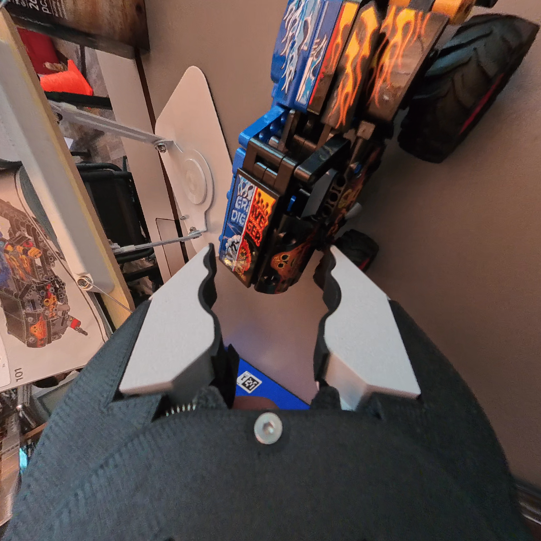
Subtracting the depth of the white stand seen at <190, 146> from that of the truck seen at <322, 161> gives -21.6 centimeters.
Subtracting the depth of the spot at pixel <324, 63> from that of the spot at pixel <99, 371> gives -3.2 centimeters.
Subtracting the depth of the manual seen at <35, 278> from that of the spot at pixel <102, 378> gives -13.8 centimeters.
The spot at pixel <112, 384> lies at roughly 6.1 centimeters from the camera.
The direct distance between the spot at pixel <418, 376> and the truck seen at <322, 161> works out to 9.0 centimeters.
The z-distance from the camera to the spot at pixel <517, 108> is 12.0 centimeters.
